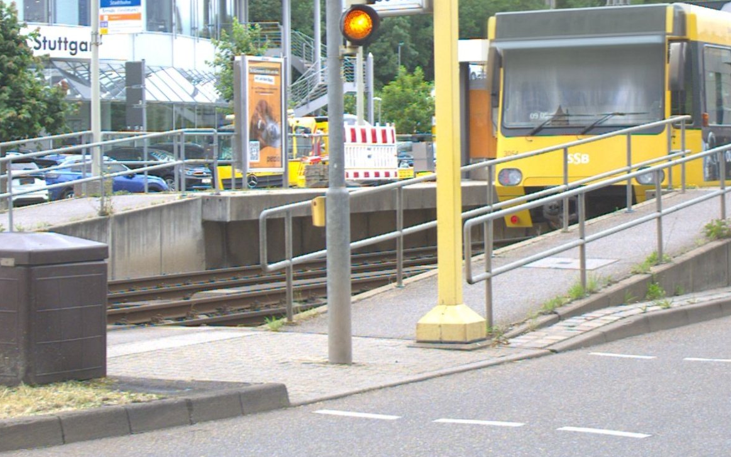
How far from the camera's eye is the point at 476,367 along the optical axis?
571 inches

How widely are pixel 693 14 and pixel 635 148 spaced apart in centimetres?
196

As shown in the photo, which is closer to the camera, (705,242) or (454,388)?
(454,388)

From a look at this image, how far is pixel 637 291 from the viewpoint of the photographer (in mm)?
18645

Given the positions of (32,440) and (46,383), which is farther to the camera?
(46,383)

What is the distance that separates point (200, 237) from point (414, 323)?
12419mm

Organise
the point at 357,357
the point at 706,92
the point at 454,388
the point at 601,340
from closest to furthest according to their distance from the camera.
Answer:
the point at 454,388 → the point at 357,357 → the point at 601,340 → the point at 706,92

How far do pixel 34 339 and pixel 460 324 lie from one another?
462 cm

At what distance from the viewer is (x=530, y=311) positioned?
17600 millimetres

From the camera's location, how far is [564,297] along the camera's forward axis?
1840 centimetres

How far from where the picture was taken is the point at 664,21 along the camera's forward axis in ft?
94.2

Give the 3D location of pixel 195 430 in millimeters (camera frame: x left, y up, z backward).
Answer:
(873, -1035, -11089)

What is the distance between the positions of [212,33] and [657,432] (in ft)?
218

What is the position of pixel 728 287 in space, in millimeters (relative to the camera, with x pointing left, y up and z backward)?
(-3499, -562, -20981)

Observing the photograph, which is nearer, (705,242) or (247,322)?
(247,322)

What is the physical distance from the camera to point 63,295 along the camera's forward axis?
11910 millimetres

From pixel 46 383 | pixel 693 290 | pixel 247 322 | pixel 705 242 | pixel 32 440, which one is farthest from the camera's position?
pixel 705 242

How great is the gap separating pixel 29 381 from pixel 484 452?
277 centimetres

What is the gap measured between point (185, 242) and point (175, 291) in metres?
5.29

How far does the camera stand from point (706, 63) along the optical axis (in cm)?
2899

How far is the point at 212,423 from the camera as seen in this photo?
11.3 m

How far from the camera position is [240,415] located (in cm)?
1148

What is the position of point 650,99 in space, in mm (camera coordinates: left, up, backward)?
(-3837, 1731, -29203)
